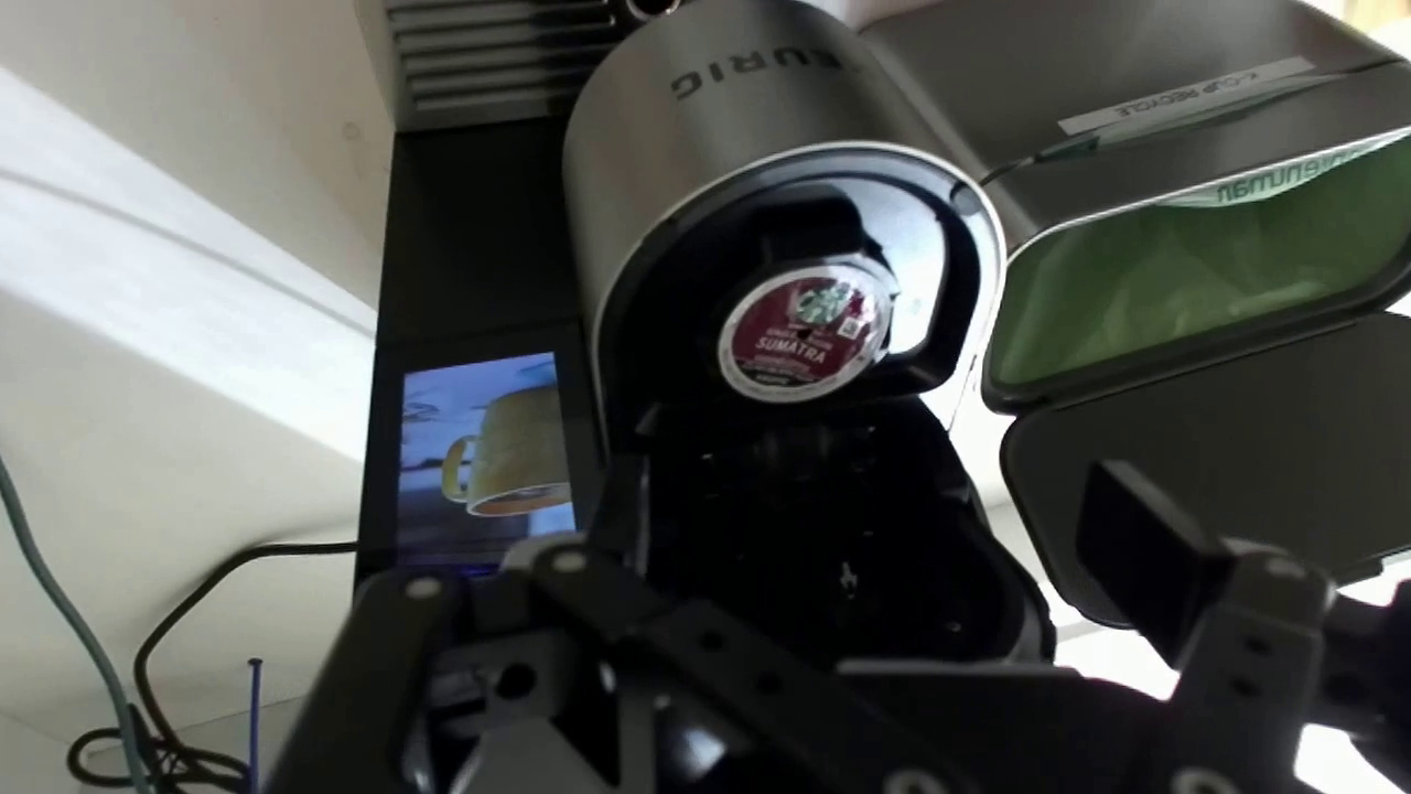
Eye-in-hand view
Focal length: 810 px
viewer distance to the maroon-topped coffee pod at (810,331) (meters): 0.226
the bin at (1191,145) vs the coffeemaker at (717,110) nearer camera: coffeemaker
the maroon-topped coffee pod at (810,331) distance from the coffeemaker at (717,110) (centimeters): 6.4
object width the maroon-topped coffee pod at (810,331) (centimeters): 5.1
